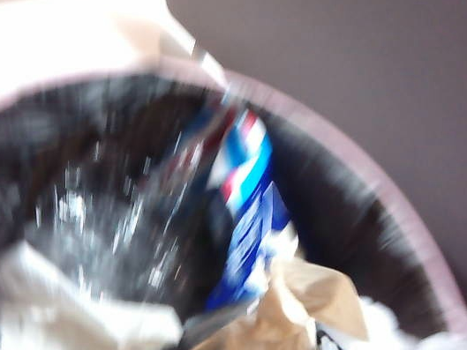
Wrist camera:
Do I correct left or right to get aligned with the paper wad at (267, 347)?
Hmm, right.
